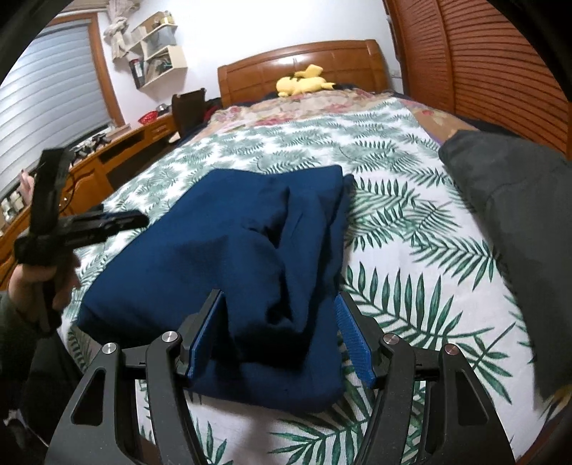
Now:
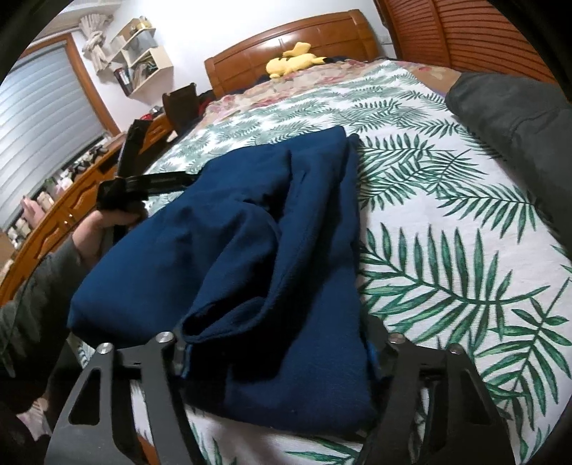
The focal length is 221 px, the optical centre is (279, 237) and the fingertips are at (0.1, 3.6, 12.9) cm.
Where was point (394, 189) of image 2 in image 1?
[376, 232]
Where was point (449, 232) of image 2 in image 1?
[415, 276]
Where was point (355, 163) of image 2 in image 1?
[346, 205]
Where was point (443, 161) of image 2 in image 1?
[424, 211]
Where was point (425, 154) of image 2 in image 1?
[409, 203]
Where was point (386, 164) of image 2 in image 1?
[374, 208]
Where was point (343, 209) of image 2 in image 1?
[329, 249]
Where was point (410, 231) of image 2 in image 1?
[383, 271]
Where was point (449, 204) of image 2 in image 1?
[420, 252]
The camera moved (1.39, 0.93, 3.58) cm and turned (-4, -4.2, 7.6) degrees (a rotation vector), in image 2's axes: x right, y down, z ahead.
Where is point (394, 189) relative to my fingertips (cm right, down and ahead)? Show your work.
Same point in image 1: (376, 232)
Lens distortion: too large to triangulate
Depth ≈ 18.2 cm
Right of the camera ≈ 10.8 cm
Down from the camera ≈ -4.6 cm
From the fingertips = (right, down, depth) - fingertips = (10.8, -4.6, 18.2) - (0.1, 3.6, 12.9) = (10.7, -8.2, 5.3) cm
Between the fingers? no
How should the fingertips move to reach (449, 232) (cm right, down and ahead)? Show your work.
Same point in image 1: (415, 276)
Lens distortion: too large to triangulate
Depth ≈ 12.0 cm
Right of the camera ≈ 11.9 cm
Down from the camera ≈ -0.4 cm
From the fingertips = (right, down, depth) - fingertips = (11.9, -0.4, 12.0) - (0.1, 3.6, 12.9) = (11.8, -4.0, -0.9) cm
Between the fingers? no
